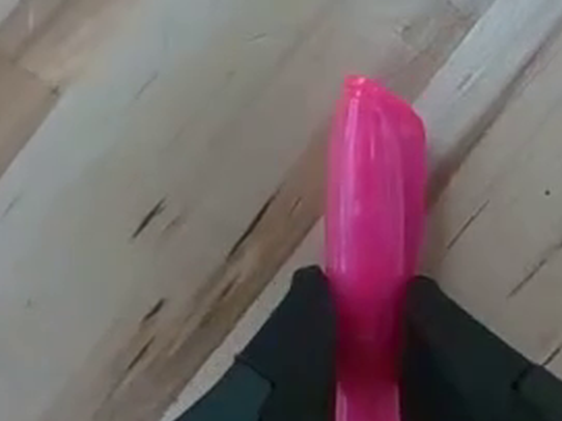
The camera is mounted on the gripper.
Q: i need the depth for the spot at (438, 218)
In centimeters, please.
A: Its depth is about 9.7 centimeters.
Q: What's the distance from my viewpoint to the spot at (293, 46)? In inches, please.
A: I'd estimate 3.7 inches.
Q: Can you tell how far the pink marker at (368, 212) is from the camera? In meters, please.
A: It's 0.092 meters away.
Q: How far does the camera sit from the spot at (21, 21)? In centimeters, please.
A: The depth is 9.3 centimeters.
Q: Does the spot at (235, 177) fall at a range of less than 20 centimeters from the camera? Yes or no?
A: yes
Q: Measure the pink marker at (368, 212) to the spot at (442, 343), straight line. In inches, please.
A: That's roughly 0.8 inches.
